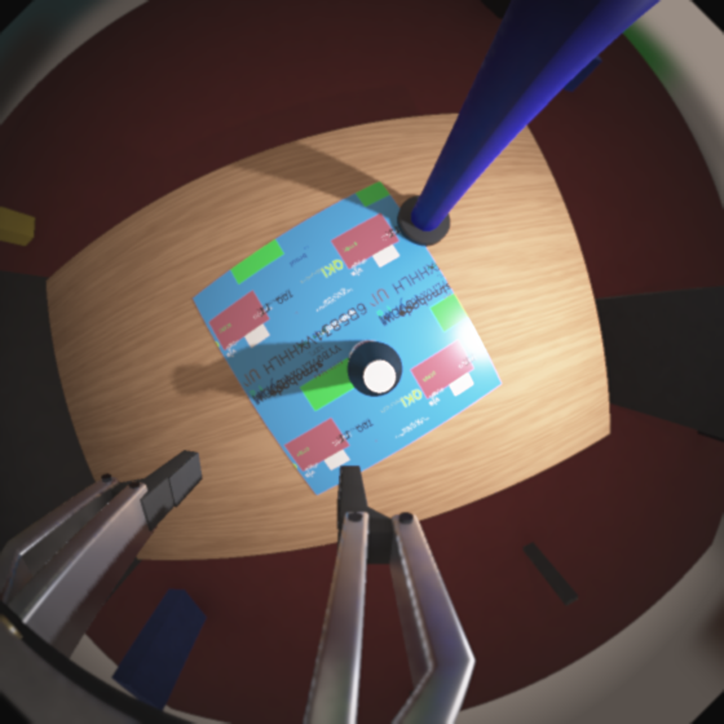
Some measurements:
I want the depth gap: how far behind the spot at pixel (345,389) is the spot at pixel (574,189)? No need to be exact. Say it as you would aloud.

Thirty-one inches.

Estimate the distance that separates the spot at pixel (117,431) and the bottle at pixel (376,370). No need to be exact. Say it as you would aloud.

Twenty-three inches.

Which is nearest the camera out of the spot at pixel (317,40) and the bottle at pixel (376,370)?

The bottle at pixel (376,370).

